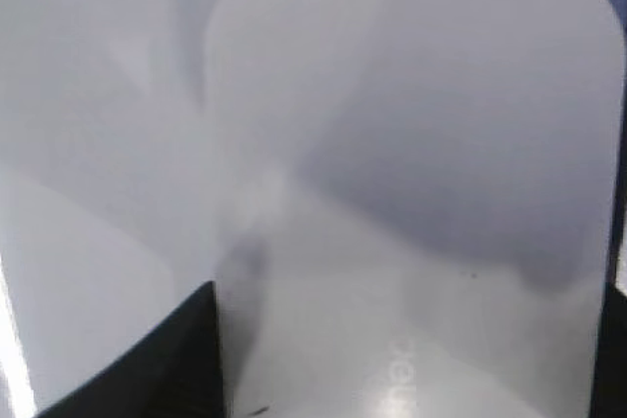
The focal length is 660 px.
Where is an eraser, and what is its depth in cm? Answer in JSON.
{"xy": [412, 194], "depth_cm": 9.7}
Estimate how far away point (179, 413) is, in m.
0.090
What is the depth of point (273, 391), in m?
0.107
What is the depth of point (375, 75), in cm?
9.3
